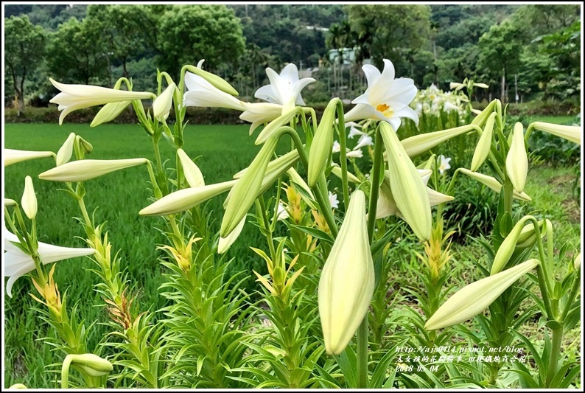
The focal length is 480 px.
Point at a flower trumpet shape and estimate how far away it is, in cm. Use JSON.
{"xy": [346, 279], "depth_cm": 45.8}
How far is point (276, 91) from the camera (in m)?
0.666
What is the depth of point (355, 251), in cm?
46.8
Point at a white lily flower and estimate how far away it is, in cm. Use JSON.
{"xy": [90, 96], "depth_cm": 61.6}
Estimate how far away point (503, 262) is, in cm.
58.4
